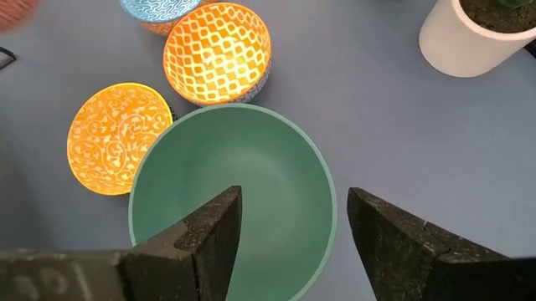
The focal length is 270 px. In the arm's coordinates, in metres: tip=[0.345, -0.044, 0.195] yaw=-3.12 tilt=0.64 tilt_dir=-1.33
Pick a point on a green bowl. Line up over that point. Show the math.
Green bowl: pixel (260, 196)
Spot straight below the gripper: (304, 210)
Error right in the picture ≈ -0.041 m
Error up in the picture ≈ 0.013 m
Picture right, in the arm's axes = (cos(yaw), sin(yaw)) = (cos(-3.12), sin(-3.12)) = (-1.000, -0.022)
Picture up, in the arm's axes = (-sin(yaw), cos(yaw)) = (0.022, -1.000)
Move = error right · picture right + error up · picture up = -0.041 · (-1.000, -0.022) + 0.013 · (0.022, -1.000) = (0.041, -0.012) m
Target = tip + move = (0.345, -0.044) + (0.041, -0.012) = (0.386, -0.056) m
Length of the move = √(0.041² + (-0.012)²) = 0.043 m
Already lined up (within 0.02 m)? 0.043 ≥ 0.02, so no
